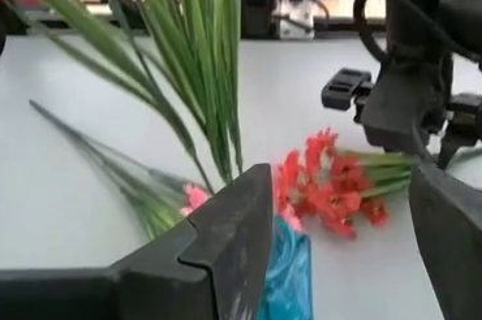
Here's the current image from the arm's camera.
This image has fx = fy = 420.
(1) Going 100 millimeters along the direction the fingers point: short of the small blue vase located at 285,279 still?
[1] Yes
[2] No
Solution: [2]
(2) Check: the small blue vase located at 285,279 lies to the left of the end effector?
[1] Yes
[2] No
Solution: [1]
